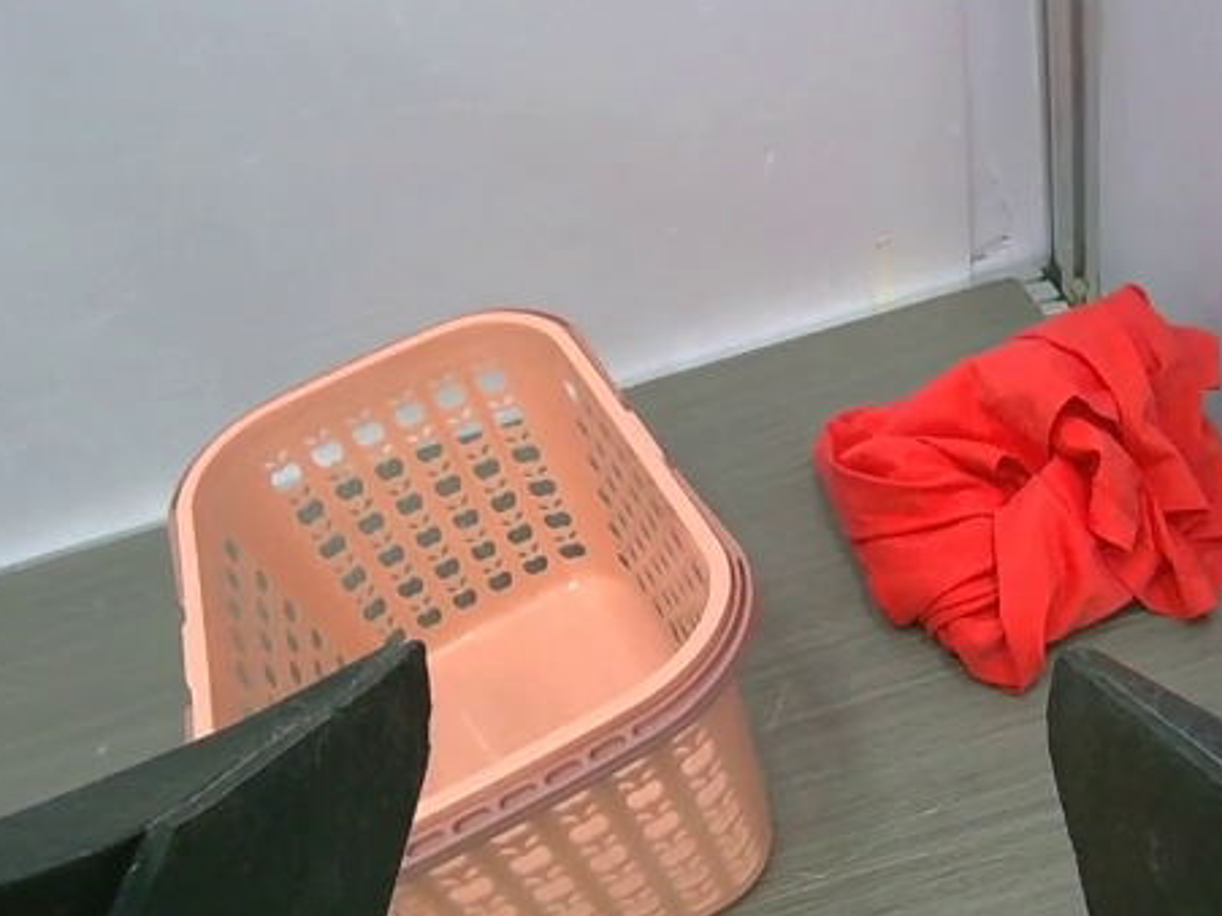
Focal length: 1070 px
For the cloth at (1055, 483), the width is 19.1 cm.
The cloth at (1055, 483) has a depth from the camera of 51.1 cm.
